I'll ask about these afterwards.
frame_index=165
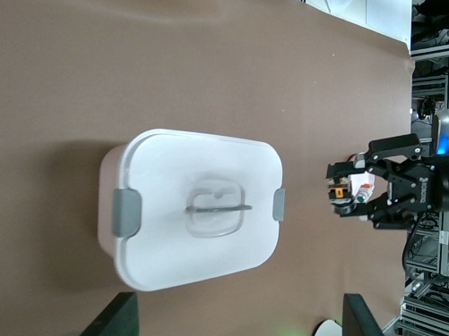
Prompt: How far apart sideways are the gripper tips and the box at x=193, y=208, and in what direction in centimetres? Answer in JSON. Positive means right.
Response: {"right_cm": -10}

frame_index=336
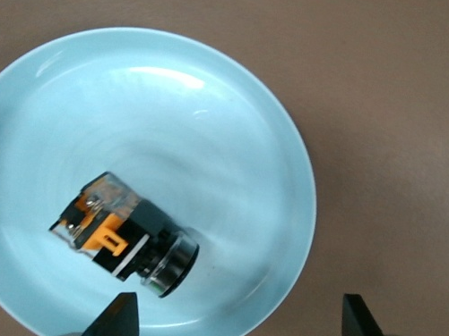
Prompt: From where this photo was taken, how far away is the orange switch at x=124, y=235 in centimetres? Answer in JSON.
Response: {"estimate_cm": 17}

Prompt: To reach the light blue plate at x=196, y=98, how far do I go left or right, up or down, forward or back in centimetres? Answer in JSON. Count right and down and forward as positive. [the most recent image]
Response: {"right_cm": -2, "down_cm": -10, "forward_cm": 3}

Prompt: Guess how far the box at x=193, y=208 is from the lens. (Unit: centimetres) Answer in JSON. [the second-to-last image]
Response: {"estimate_cm": 54}

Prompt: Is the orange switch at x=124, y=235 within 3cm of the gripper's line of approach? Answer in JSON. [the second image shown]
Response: {"estimate": false}

